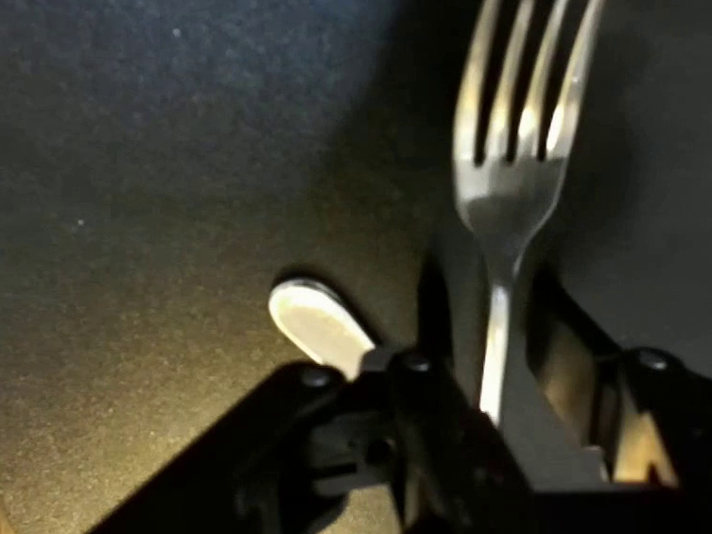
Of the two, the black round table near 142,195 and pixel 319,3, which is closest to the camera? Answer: Pixel 319,3
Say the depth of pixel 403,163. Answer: Approx. 149mm
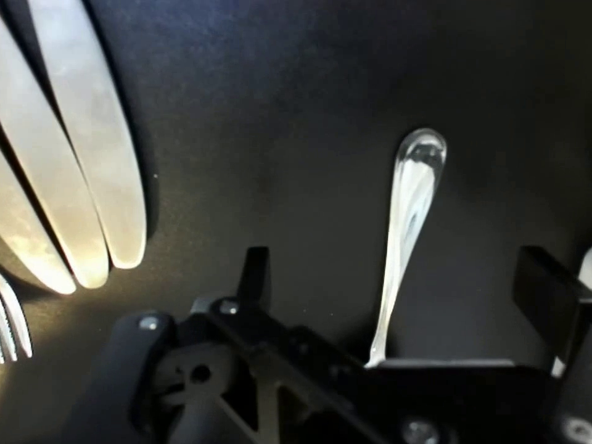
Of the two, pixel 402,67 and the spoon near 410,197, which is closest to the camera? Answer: Pixel 402,67
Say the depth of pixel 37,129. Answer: Approx. 145mm
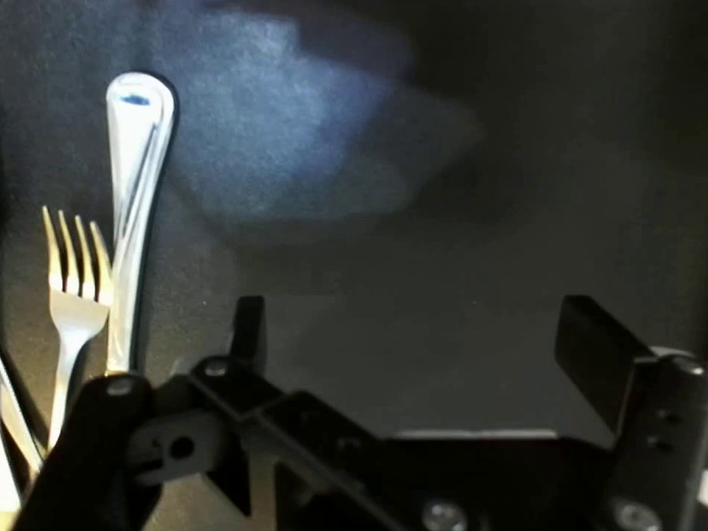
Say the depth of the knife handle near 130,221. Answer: Approx. 196mm
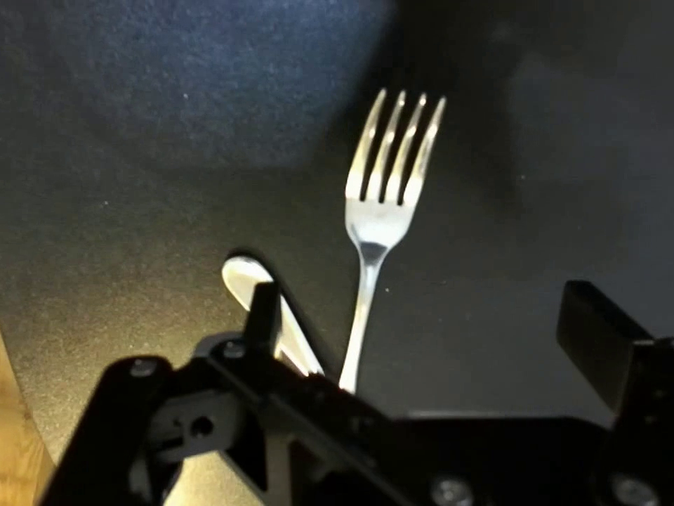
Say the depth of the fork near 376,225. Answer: Approx. 183mm
